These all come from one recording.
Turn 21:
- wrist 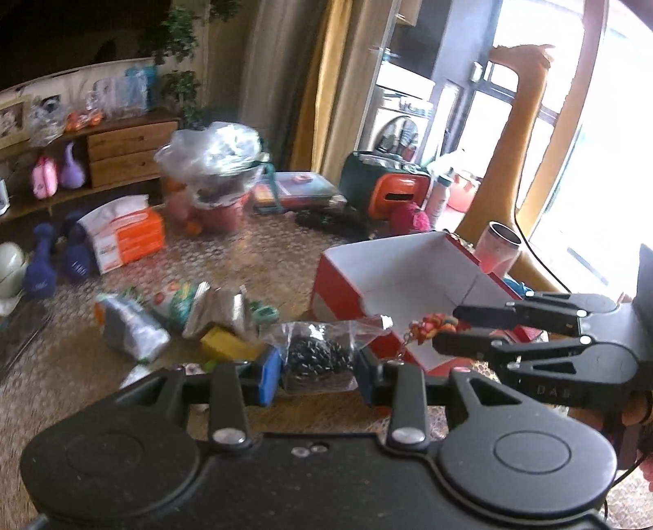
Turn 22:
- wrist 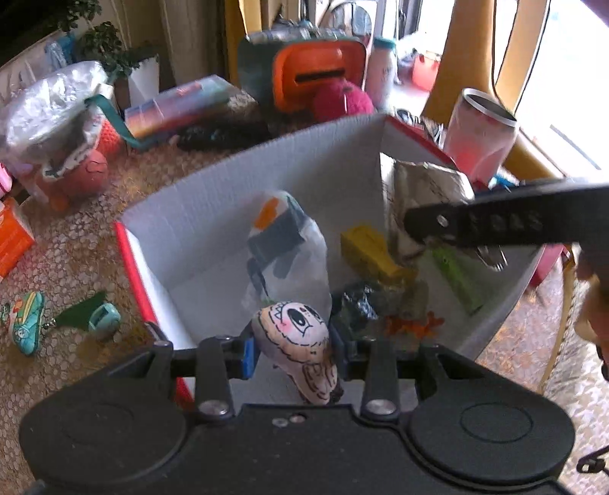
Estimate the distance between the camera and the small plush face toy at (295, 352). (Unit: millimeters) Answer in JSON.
{"estimate_mm": 113}
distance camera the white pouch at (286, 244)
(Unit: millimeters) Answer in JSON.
{"estimate_mm": 206}
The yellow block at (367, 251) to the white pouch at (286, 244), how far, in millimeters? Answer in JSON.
{"estimate_mm": 80}
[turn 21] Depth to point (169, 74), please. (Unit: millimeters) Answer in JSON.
{"estimate_mm": 1286}
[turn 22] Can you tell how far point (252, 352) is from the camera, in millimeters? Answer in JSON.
{"estimate_mm": 112}
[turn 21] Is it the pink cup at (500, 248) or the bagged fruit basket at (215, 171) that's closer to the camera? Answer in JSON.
{"estimate": "bagged fruit basket"}
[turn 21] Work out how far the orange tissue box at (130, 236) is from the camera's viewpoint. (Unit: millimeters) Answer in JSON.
{"estimate_mm": 429}
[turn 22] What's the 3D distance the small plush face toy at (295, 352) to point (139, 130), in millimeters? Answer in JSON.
{"estimate_mm": 449}
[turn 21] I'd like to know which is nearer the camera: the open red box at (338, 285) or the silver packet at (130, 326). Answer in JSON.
{"estimate": "silver packet"}
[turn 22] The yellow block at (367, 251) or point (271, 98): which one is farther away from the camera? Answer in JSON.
{"estimate": "point (271, 98)"}
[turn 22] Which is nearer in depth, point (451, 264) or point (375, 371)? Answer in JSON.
{"estimate": "point (375, 371)"}
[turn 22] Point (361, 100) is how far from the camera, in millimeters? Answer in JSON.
{"estimate_mm": 377}
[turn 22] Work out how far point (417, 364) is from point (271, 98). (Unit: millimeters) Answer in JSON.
{"estimate_mm": 429}
